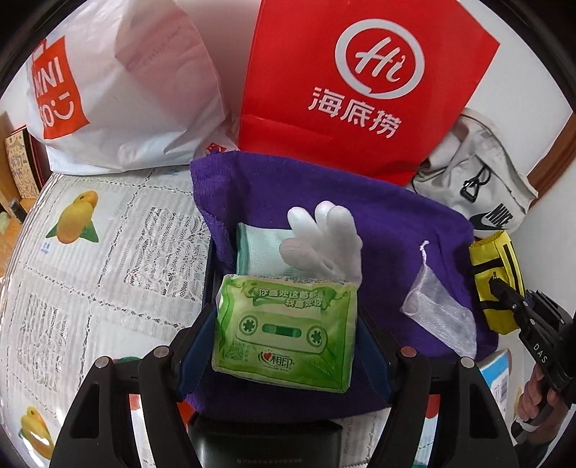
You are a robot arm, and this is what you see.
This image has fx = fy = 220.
Query: How much distance separates the camera from the purple towel at (x=396, y=230)?
Result: 235 millimetres.
Query: Give me the depth of the red paper bag at (x=360, y=83).
Result: 152 millimetres.
Query: Checking: how far is the purple towel at (x=396, y=230) from the green tissue pack at (x=284, y=331)?
Result: 197 millimetres.
